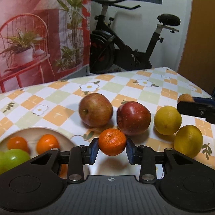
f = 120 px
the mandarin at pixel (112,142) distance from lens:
13.3 cm
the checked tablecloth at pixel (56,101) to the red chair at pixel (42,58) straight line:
64.9 cm
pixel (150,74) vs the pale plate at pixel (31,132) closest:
The pale plate at pixel (31,132)
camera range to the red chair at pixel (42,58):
74.8 cm
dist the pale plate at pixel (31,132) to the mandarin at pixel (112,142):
15.5 cm
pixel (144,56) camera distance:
105.6 cm
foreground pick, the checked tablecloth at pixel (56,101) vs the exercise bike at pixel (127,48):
The checked tablecloth
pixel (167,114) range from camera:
20.0 cm
